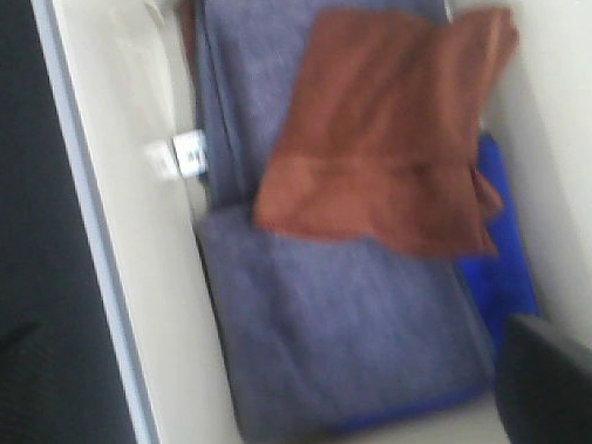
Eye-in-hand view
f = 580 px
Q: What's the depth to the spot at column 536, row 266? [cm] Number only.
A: 40
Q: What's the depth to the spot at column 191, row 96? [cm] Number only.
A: 41
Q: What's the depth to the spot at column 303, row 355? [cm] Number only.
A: 37
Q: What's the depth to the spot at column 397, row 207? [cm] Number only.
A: 36
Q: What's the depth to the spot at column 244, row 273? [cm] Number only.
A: 38
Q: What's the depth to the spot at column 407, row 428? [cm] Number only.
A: 40
